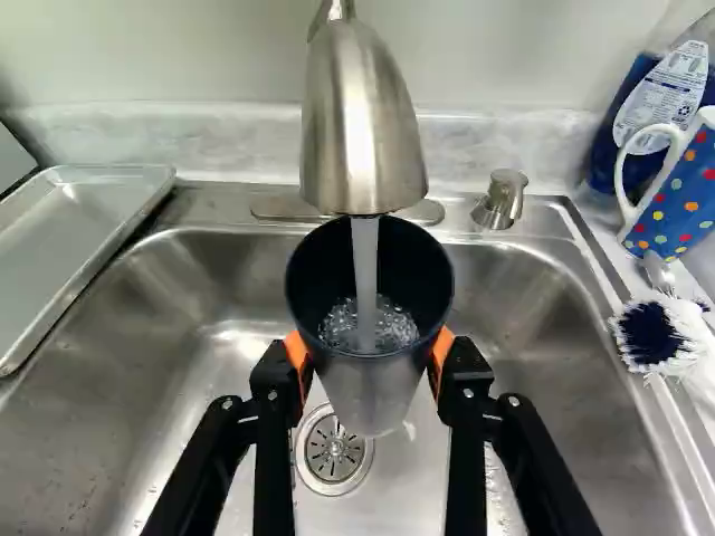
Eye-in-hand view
The soap pump at (502, 200) is less than 20 cm from camera, true? Yes or no?

No.

The scrub brush at (658, 333) is less than 8.3 cm from camera, true? Yes or no?

No.

The silver tray at (84, 229) is less than 21 cm from camera, true? Yes or no?

No.

The bottle at (659, 101) is less than 10 cm from camera, true? Yes or no?

No.

The point at (97, 488) is less than 21 cm from camera, true? Yes or no?

No.

The faucet at (360, 124) is less than 4 cm from camera, true? Yes or no?

No.

is the point at (247, 239) further away than 70 cm from cam
Yes or no?

No.

